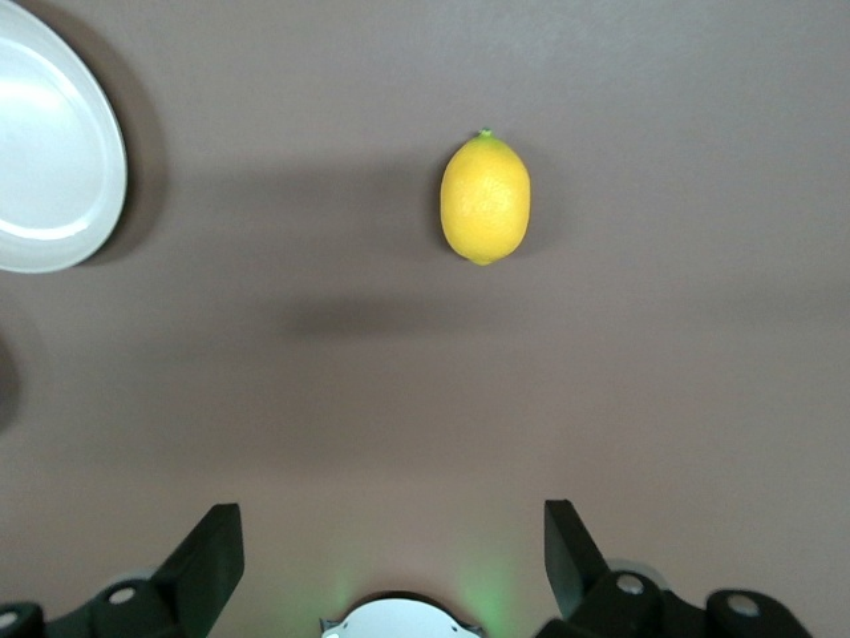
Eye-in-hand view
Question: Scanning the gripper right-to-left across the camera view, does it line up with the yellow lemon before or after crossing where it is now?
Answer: before

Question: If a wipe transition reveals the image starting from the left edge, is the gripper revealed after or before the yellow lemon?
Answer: before

